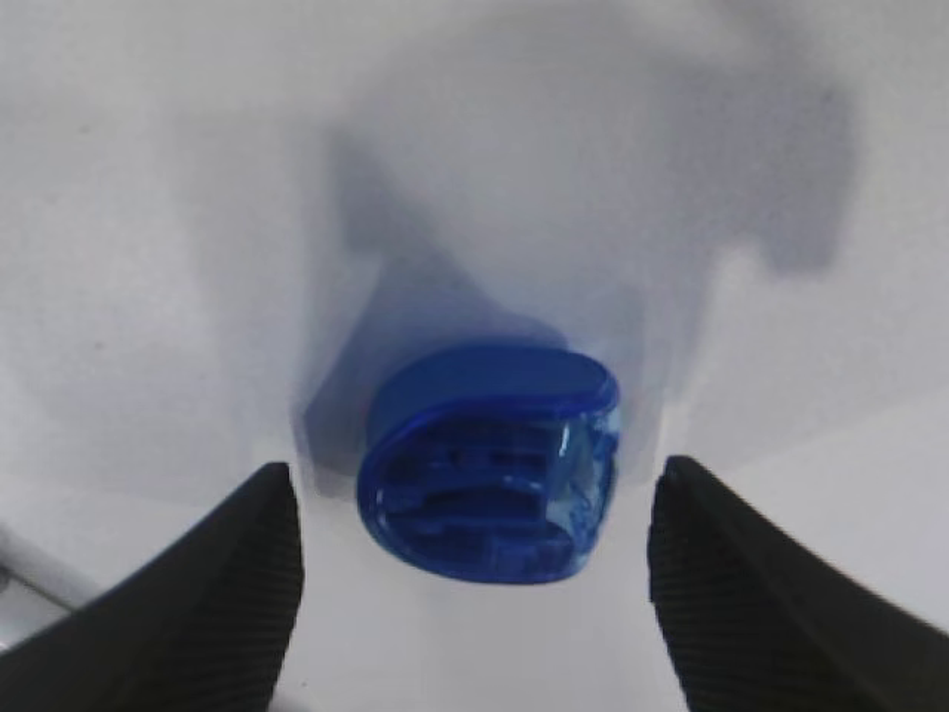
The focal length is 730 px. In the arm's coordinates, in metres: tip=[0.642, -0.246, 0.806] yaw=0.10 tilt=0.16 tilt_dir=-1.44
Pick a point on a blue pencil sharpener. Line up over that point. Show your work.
Blue pencil sharpener: at (490, 473)
Going straight down, the gripper lands at: (470, 480)
Gap right in the picture ≈ 0.003 m
Gap up in the picture ≈ 0.011 m
Picture right, in the arm's axes = (cos(yaw), sin(yaw)) = (cos(0.10), sin(0.10)) = (0.995, 0.100)
Picture up, in the arm's axes = (-sin(yaw), cos(yaw)) = (-0.100, 0.995)
Move = gap right × picture right + gap up × picture up = 0.003 × (0.995, 0.100) + 0.011 × (-0.100, 0.995) = (0.002, 0.011) m
Goal = tip + move = (0.642, -0.246) + (0.002, 0.011) = (0.644, -0.235) m
Length of the move = √(0.002² + 0.011²) = 0.011 m
Lined up before moving (within 0.02 m)? 0.011 < 0.02, so yes
